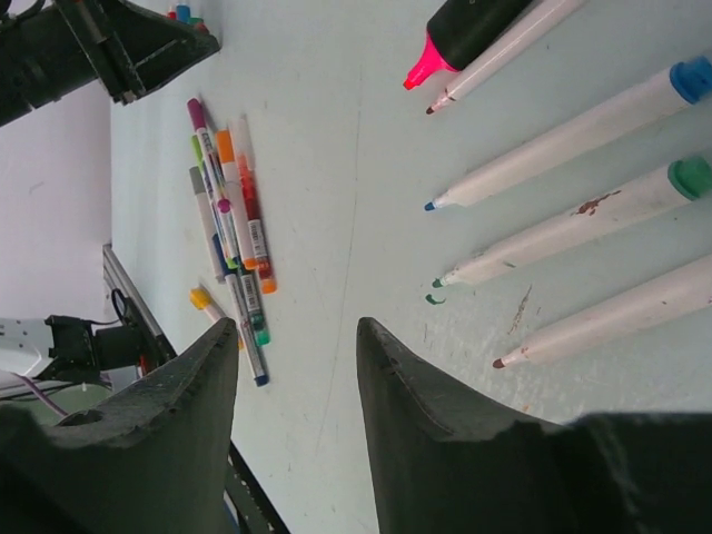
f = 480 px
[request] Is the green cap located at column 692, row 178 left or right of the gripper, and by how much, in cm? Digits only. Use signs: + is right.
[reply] 11.4
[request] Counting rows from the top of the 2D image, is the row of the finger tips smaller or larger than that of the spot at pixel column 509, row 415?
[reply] smaller
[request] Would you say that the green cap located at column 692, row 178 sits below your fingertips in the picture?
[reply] no
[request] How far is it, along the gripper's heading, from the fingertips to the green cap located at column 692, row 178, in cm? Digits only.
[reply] 2.5
